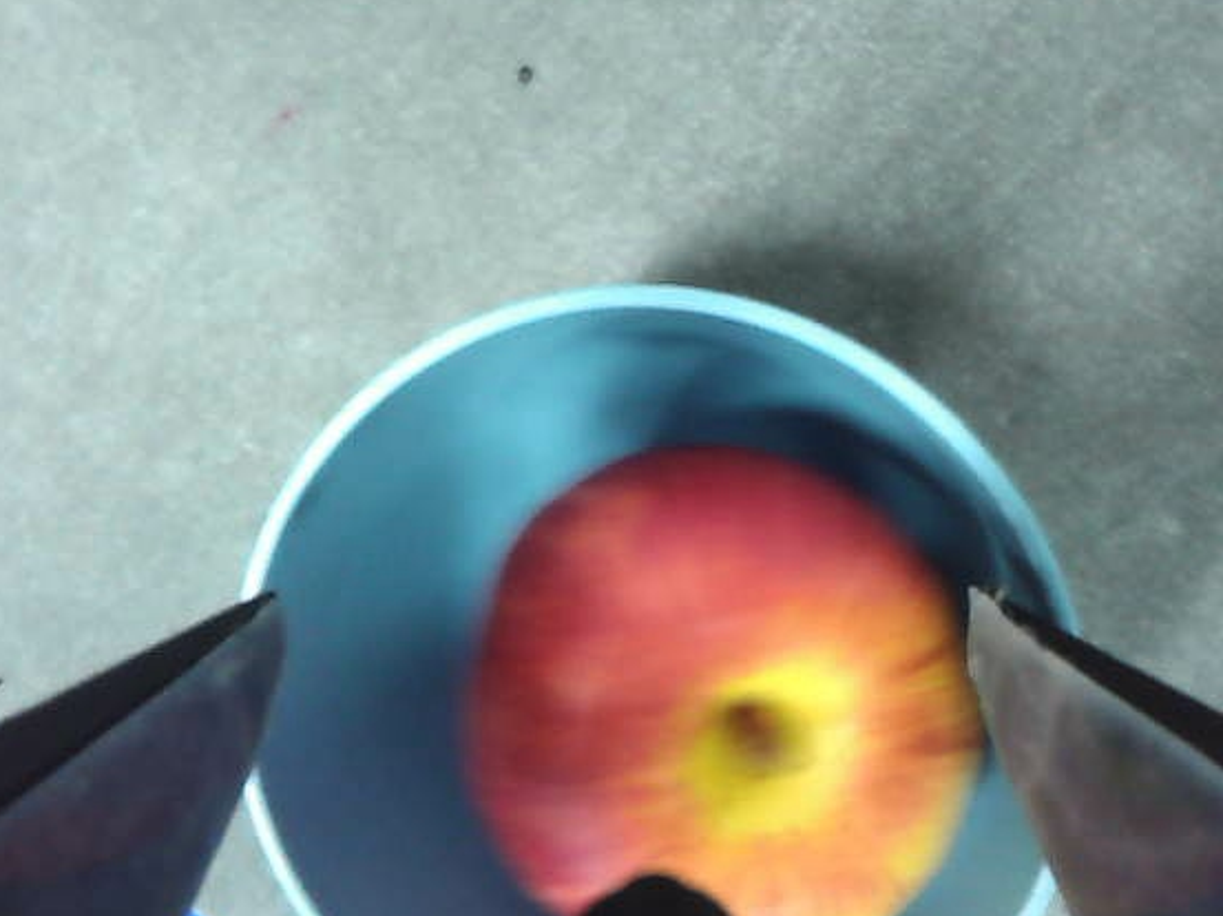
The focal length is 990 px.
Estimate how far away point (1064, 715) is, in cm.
11.0
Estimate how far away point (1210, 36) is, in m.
0.171
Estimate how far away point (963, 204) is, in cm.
18.0
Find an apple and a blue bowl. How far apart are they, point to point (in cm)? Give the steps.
Apple: at (719, 700), depth ≈ 13.0 cm
Blue bowl: at (399, 512), depth ≈ 16.7 cm
Offset across the image ≈ 5.5 cm
Depth offset = 16.7 − 13.0 = 3.7 cm
Distance = √(offset across the image² + depth offset²) = √(5.5² + 3.7²) = 6.6 cm
